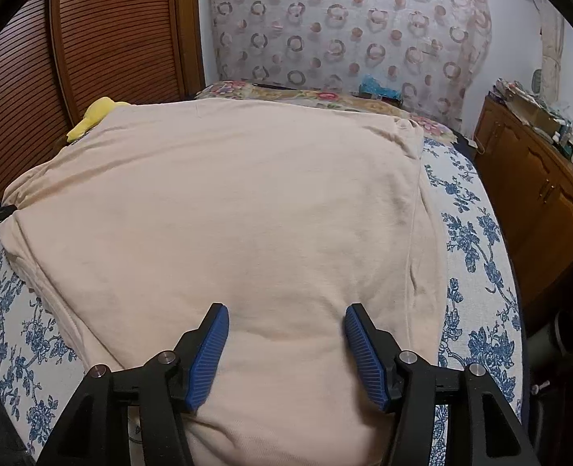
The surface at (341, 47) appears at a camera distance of 1466 millimetres.
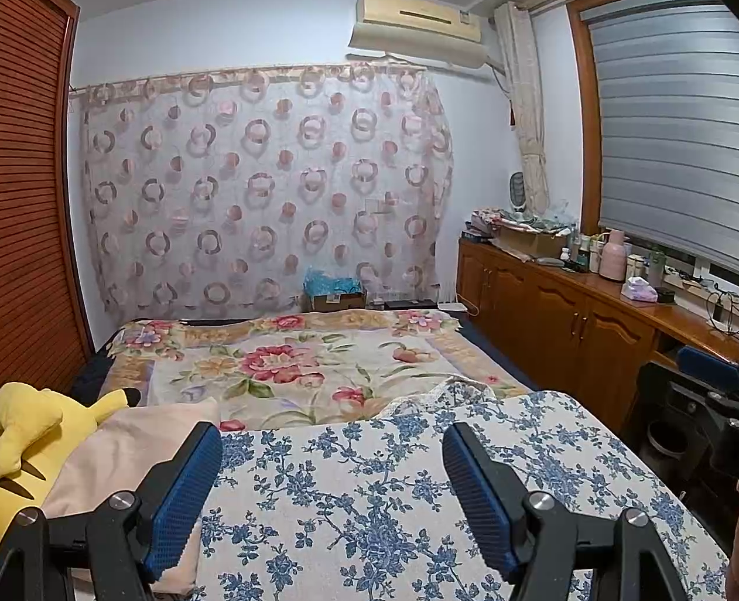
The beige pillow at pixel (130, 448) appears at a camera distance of 277 millimetres.
